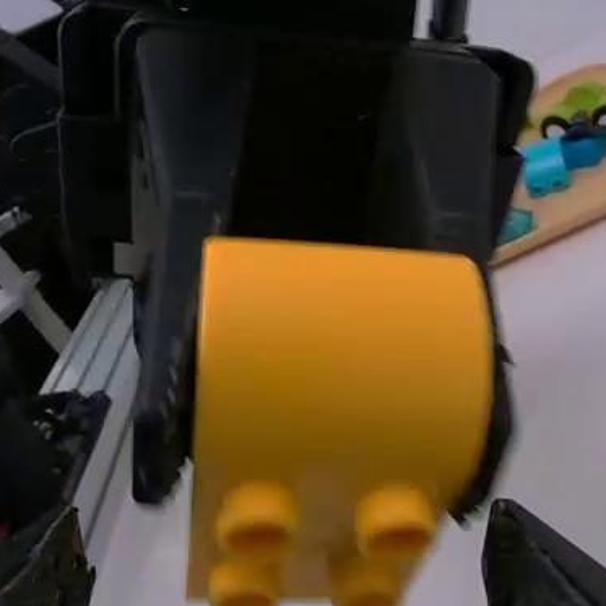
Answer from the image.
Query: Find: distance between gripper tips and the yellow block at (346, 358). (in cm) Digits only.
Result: 4.0
